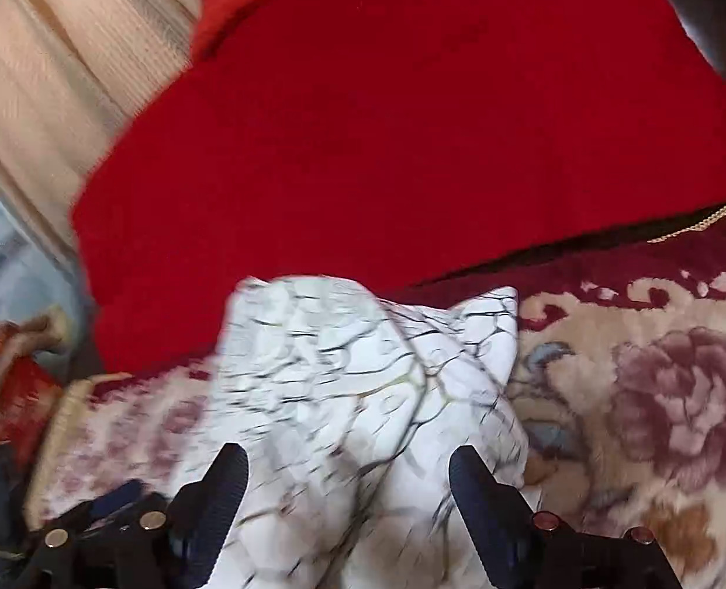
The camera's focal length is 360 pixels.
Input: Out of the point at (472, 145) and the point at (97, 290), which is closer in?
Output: the point at (472, 145)
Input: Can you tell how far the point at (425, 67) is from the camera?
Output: 37.2 cm
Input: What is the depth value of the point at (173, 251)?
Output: 60.4 cm
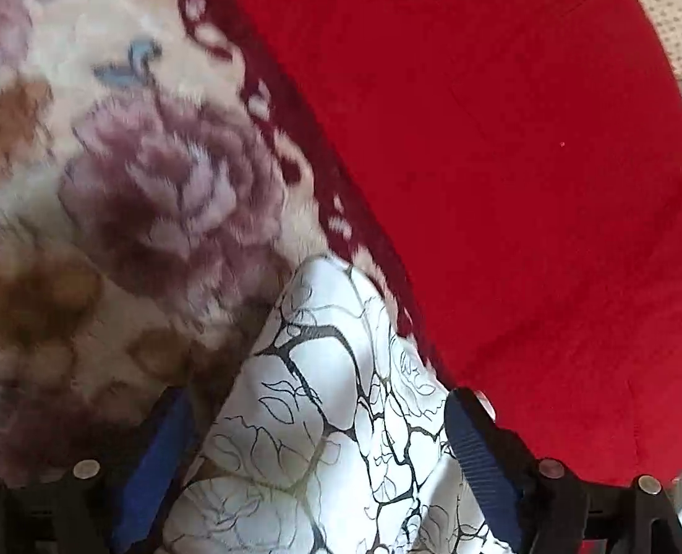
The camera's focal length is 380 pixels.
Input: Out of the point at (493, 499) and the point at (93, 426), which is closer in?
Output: the point at (493, 499)
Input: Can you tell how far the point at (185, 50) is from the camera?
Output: 19.8 cm
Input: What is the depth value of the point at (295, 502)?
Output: 10.2 cm
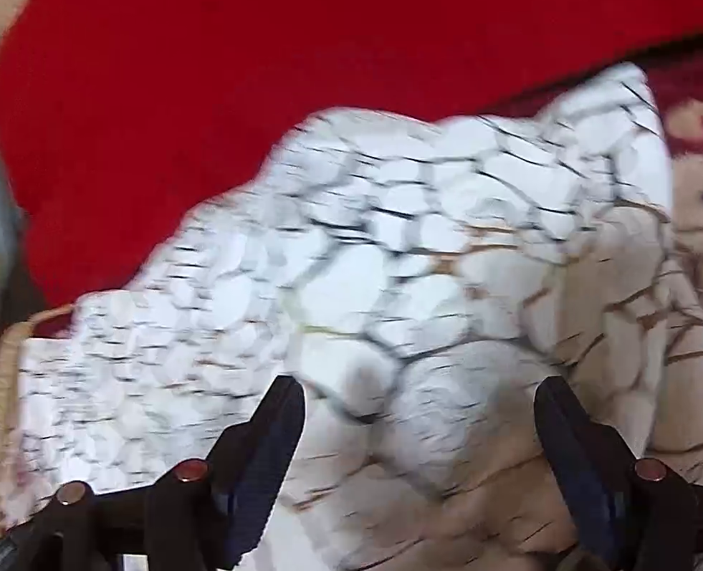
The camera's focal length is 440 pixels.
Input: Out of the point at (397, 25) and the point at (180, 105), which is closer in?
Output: the point at (397, 25)
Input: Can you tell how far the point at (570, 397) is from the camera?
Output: 9.6 cm
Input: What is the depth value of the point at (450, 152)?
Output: 19.6 cm
